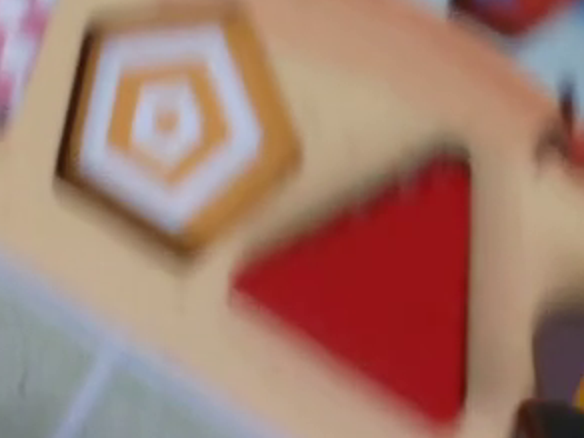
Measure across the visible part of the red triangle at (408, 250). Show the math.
True size ≈ 3.2 cm
Edges: (337, 359), (467, 162)
Size in the image = √((467 − 337)² + (359 − 162)²) = 236 px
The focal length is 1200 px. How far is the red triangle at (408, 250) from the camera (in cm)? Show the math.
Depth = focal length × true size / size in the image = 1200 × 3.2 / 236 = 16.3 cm
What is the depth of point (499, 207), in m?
0.168
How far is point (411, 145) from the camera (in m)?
0.170
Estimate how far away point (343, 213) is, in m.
0.169
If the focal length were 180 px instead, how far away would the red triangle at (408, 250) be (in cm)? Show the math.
Depth = focal length × true size / size in the image = 180 × 3.2 / 236 = 2.4 cm
